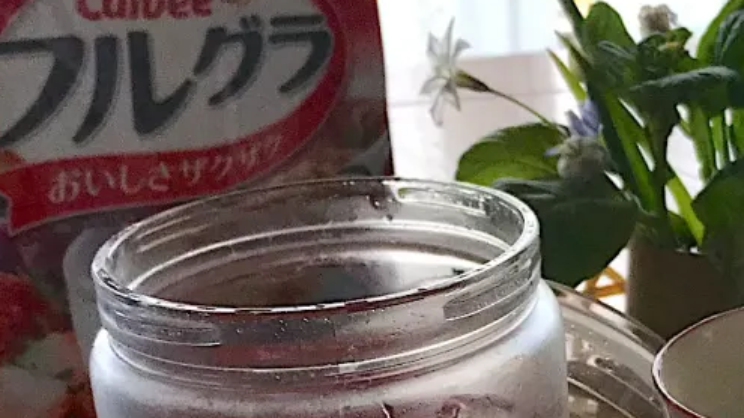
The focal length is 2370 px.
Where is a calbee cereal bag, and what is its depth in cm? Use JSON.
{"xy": [110, 12], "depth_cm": 69.0}
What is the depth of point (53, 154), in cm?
69.7
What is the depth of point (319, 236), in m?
0.644
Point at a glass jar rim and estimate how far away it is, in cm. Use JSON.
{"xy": [314, 322], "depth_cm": 52.8}
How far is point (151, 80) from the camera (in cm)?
69.8
